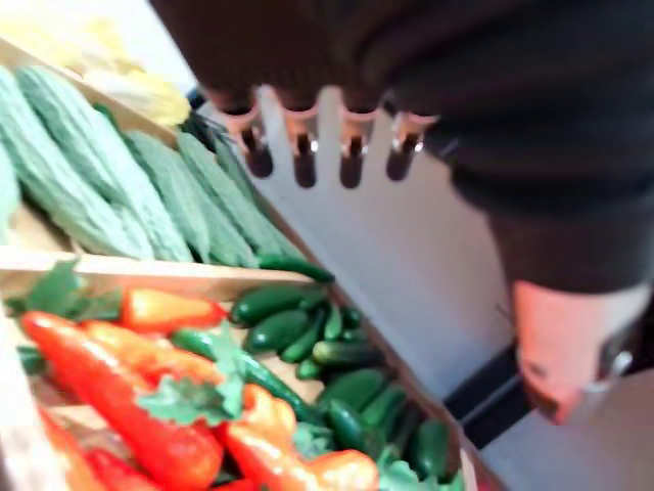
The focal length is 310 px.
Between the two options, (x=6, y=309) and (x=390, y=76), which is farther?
(x=6, y=309)

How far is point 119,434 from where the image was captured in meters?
0.150

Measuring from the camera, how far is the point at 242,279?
1.154 ft

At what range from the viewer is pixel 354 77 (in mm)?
73

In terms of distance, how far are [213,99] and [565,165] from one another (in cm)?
10.2

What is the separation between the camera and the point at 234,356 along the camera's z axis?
183 mm

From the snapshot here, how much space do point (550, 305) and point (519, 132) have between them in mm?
86

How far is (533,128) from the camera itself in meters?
0.068

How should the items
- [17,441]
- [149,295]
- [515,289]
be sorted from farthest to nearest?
[149,295]
[515,289]
[17,441]

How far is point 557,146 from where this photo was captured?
7.0 centimetres

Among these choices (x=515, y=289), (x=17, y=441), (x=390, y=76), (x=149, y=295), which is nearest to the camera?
(x=390, y=76)

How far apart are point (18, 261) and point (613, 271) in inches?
10.74

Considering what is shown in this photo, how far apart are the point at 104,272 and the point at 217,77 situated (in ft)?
0.612

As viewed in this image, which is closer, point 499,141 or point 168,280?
point 499,141

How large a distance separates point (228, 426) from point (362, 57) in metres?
0.178

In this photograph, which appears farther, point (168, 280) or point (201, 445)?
point (168, 280)

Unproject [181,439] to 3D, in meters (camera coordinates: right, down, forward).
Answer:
(-0.075, 0.089, 0.151)

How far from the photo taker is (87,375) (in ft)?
0.506

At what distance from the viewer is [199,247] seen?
0.329 meters

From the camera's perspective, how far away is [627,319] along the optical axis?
12.3cm

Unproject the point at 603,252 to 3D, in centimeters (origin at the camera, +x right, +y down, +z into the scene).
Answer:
(8.3, -0.1, 9.6)

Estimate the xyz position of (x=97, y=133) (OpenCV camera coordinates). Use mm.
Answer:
(-219, -112, 285)

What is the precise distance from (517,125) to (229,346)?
17.6cm
